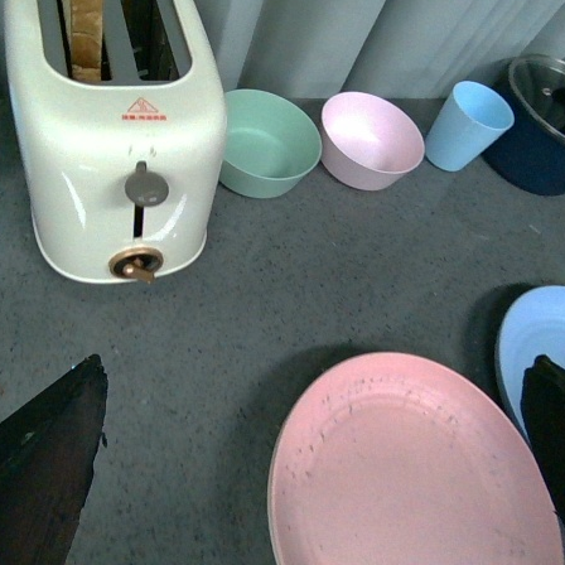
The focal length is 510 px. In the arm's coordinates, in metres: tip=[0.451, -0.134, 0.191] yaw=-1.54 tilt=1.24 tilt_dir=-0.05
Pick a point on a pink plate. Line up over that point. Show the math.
Pink plate: pixel (400, 467)
Spot straight below the gripper: below the image
Error right in the image ≈ 0.164 m
Error up in the image ≈ 0.085 m
Image right, in the arm's axes = (cos(yaw), sin(yaw)) = (cos(-1.54), sin(-1.54)) = (0.031, -1.000)
Image up, in the arm's axes = (-sin(yaw), cos(yaw)) = (1.000, 0.031)
Move = error right * image right + error up * image up = 0.164 * (0.031, -1.000) + 0.085 * (1.000, 0.031) = (0.090, -0.161) m
Target = tip + move = (0.451, -0.134) + (0.090, -0.161) = (0.541, -0.295) m
Distance to move = sqrt(0.090^2 + (-0.161)^2) = 0.184 m
Lined up already (within 0.02 m)? 0.184 >= 0.02, so no
